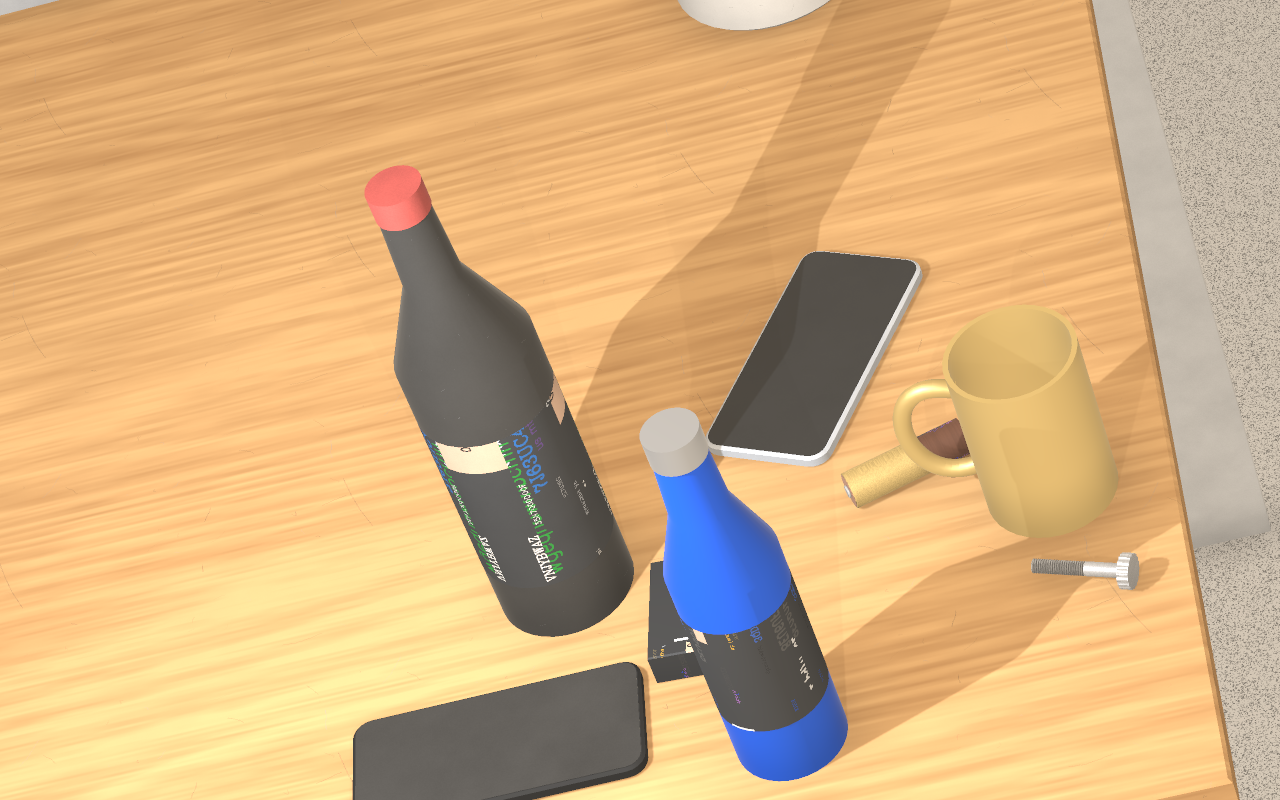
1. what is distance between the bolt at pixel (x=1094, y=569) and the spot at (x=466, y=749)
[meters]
roughly 0.34 meters
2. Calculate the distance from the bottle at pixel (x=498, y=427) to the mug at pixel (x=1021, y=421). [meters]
roughly 0.27 meters
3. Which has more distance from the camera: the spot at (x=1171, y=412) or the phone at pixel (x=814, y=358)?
the spot at (x=1171, y=412)
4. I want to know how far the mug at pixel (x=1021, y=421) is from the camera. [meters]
roughly 2.22 meters
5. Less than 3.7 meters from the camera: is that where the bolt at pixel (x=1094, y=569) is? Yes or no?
yes
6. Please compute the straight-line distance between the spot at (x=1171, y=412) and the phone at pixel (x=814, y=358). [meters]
roughly 0.83 meters
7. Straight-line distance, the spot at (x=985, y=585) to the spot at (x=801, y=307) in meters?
roughly 0.25 meters
